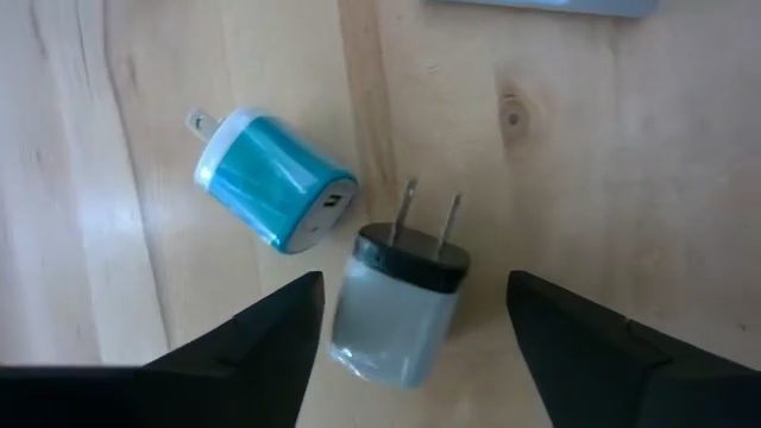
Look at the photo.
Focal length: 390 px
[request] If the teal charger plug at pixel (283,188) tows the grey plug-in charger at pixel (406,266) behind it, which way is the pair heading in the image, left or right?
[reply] left
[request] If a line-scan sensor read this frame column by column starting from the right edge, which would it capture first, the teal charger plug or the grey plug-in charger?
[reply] the grey plug-in charger
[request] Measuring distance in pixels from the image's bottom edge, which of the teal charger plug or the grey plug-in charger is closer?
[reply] the grey plug-in charger
